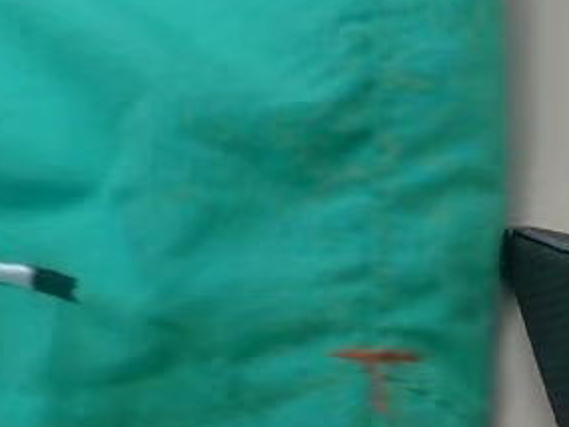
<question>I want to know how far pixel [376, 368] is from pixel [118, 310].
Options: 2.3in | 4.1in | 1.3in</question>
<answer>1.3in</answer>
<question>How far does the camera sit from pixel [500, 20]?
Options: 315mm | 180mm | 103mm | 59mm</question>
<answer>103mm</answer>
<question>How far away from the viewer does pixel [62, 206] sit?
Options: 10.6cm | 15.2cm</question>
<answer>10.6cm</answer>
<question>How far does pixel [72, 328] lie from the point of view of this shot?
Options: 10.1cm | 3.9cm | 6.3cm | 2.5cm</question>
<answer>10.1cm</answer>
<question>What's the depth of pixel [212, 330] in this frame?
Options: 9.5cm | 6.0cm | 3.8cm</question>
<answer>9.5cm</answer>
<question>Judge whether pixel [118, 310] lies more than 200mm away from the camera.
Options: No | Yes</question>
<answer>No</answer>
